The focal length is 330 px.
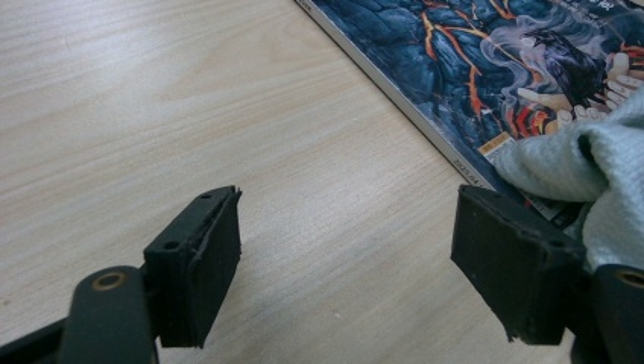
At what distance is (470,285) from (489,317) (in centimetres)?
1.2

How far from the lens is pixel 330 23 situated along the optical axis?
0.173 m

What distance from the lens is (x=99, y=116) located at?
0.137 metres

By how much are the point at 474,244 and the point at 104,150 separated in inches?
5.35

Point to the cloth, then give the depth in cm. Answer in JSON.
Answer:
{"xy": [591, 166], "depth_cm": 10.9}

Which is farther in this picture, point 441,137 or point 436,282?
point 441,137

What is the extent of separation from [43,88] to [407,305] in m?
0.172

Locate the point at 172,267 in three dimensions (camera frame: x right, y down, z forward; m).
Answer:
(-0.028, 0.016, 0.061)

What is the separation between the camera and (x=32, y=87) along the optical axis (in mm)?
139

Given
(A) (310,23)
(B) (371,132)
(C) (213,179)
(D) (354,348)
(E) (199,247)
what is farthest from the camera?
(A) (310,23)

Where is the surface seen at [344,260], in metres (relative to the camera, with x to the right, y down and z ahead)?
(0.008, 0.028, 0.120)

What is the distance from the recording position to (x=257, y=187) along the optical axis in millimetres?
130

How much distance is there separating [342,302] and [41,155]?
12.6 centimetres

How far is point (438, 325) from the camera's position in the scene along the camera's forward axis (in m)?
0.113

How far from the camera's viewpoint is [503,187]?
0.134 meters

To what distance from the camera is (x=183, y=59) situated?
6.21 inches

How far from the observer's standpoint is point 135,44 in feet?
0.522

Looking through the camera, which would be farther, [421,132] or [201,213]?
[421,132]
